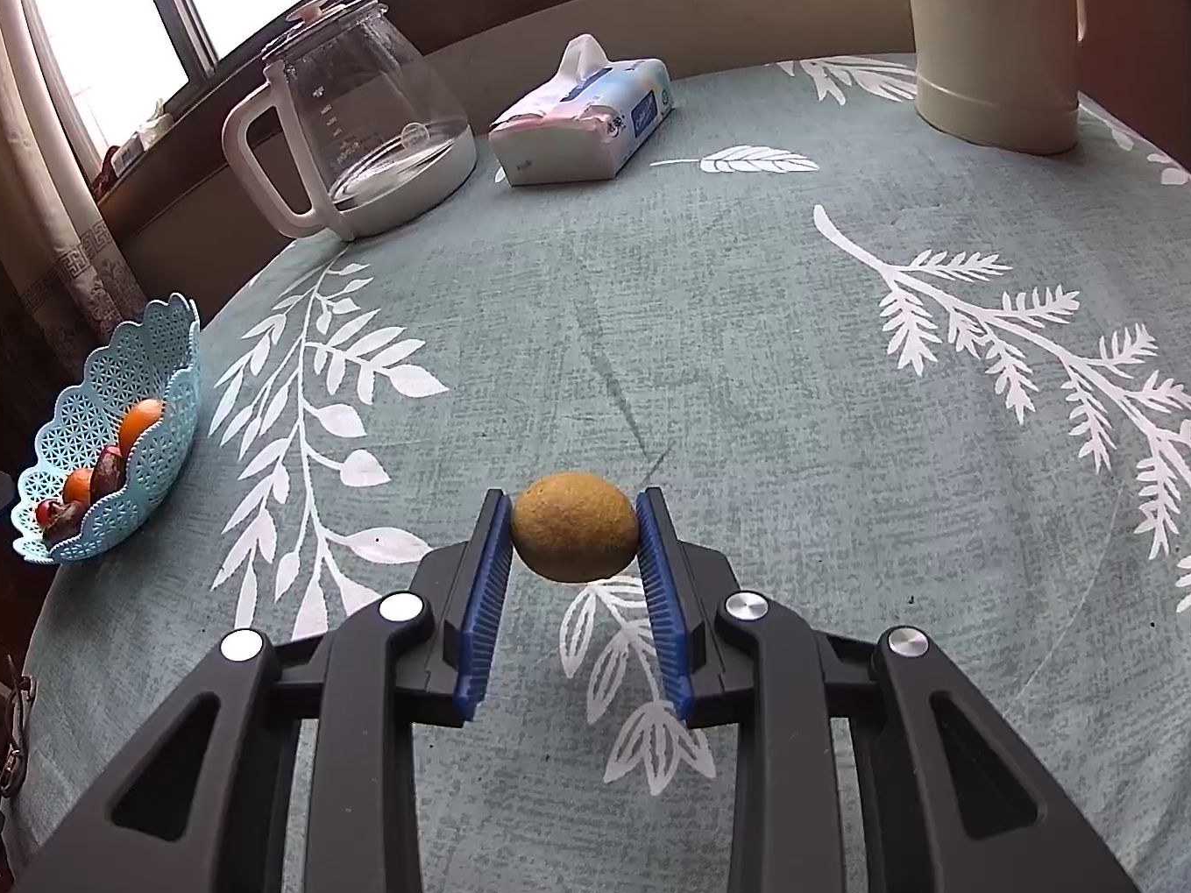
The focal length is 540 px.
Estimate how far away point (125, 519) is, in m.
0.207
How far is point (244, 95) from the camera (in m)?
0.579
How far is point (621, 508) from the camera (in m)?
0.114
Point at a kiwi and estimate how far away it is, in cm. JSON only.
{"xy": [570, 526], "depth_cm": 10.9}
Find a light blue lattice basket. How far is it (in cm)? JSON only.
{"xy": [147, 360], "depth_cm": 32.6}
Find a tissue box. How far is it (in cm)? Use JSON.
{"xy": [576, 126], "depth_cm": 32.2}
